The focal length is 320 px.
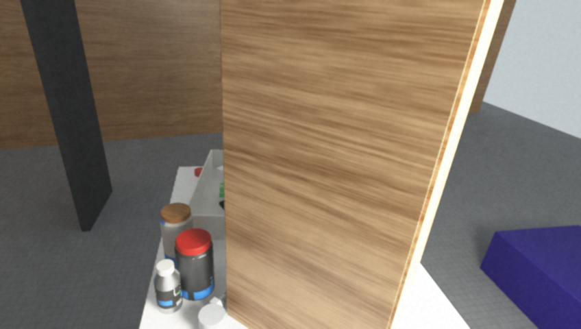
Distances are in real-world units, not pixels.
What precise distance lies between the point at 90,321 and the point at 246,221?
1317 mm

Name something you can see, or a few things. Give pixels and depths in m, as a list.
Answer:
- cylinder [212,317]: 0.585 m
- jar [195,263]: 0.612 m
- bottle [168,288]: 0.600 m

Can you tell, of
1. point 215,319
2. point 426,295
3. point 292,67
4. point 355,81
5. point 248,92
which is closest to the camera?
point 355,81

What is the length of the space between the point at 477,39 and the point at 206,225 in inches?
27.65

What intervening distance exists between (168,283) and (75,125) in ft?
5.033

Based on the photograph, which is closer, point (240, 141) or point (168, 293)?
point (240, 141)

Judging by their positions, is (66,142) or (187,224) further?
(66,142)

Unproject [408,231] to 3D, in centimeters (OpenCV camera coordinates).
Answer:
(13.2, 7.5, 36.2)

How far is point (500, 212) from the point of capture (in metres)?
2.410

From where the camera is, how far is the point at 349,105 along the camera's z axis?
1.146 feet

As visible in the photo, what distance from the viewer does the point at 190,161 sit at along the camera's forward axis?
2.813 meters

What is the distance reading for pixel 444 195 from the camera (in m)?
2.582

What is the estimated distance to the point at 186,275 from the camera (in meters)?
0.624

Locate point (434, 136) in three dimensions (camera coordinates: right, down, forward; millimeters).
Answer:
(139, -27, 312)

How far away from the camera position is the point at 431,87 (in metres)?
0.299

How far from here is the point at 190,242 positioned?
616 millimetres

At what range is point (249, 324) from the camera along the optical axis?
1.989 feet

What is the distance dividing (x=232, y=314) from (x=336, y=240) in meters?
0.328
